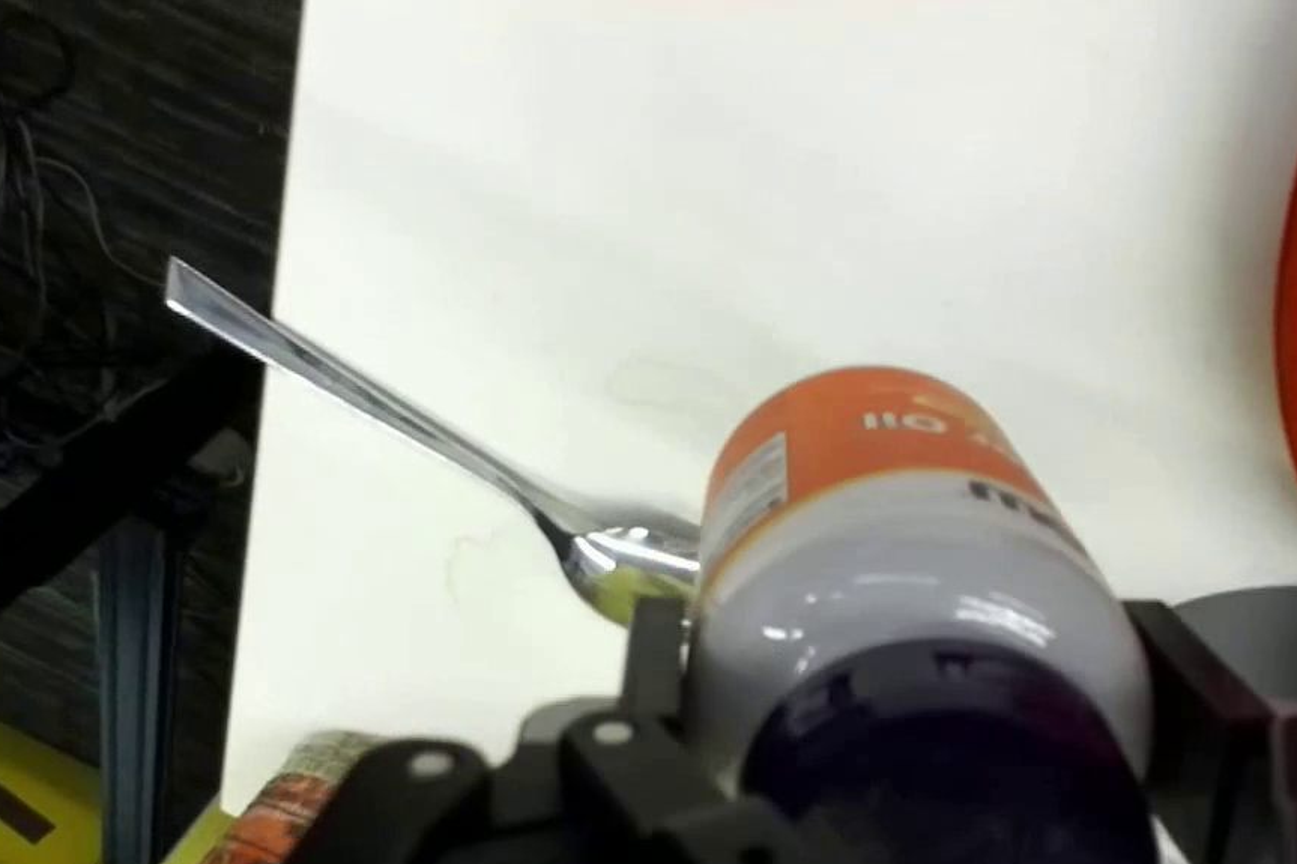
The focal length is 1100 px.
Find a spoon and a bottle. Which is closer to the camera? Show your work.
Spoon: pixel (630, 550), depth ≈ 30.8 cm
Bottle: pixel (917, 670), depth ≈ 12.4 cm
Compare the depths: 12.4 < 30.8
Closer to the camera: bottle
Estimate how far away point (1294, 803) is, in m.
0.106
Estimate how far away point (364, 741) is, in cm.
41.2
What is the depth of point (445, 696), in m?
0.386
